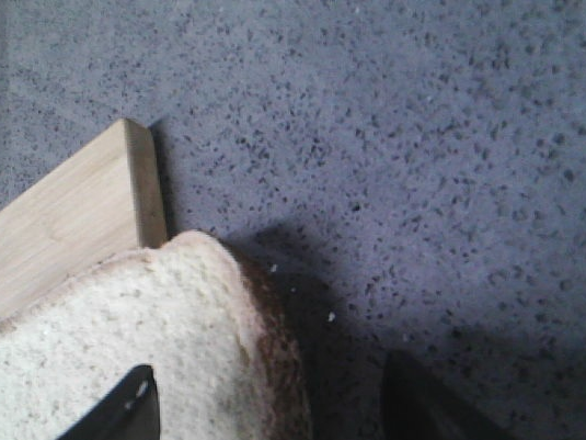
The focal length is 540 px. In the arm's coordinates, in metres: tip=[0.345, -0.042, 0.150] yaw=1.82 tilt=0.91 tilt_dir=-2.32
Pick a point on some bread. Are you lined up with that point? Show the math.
Bread: pixel (177, 307)
Spot straight below the gripper: (369, 411)
Offset right in the image ≈ -0.043 m
Offset up in the image ≈ 0.030 m
Image right, in the arm's axes = (cos(yaw), sin(yaw)) = (cos(1.82), sin(1.82)) = (-0.247, 0.969)
Image up, in the arm's axes = (-sin(yaw), cos(yaw)) = (-0.969, -0.247)
Move = offset right × image right + offset up × image up = -0.043 × (-0.247, 0.969) + 0.030 × (-0.969, -0.247) = (-0.018, -0.049) m
Goal = tip + move = (0.345, -0.042) + (-0.018, -0.049) = (0.327, -0.091) m
Distance to move = √((-0.018)² + (-0.049)²) = 0.052 m
Lined up (within 0.02 m)? 0.052 ≥ 0.02, so no
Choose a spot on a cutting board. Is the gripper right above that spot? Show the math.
Cutting board: pixel (95, 207)
Spot straight below the gripper: (369, 411)
Offset right in the image ≈ -0.107 m
Offset up in the image ≈ 0.087 m
Image right, in the arm's axes = (cos(yaw), sin(yaw)) = (cos(1.82), sin(1.82)) = (-0.247, 0.969)
Image up, in the arm's axes = (-sin(yaw), cos(yaw)) = (-0.969, -0.247)
Move = offset right × image right + offset up × image up = -0.107 × (-0.247, 0.969) + 0.087 × (-0.969, -0.247) = (-0.058, -0.125) m
Goal = tip + move = (0.345, -0.042) + (-0.058, -0.125) = (0.287, -0.167) m
Distance to move = √((-0.058)² + (-0.125)²) = 0.138 m
Lined up (within 0.02 m)? 0.138 ≥ 0.02, so no
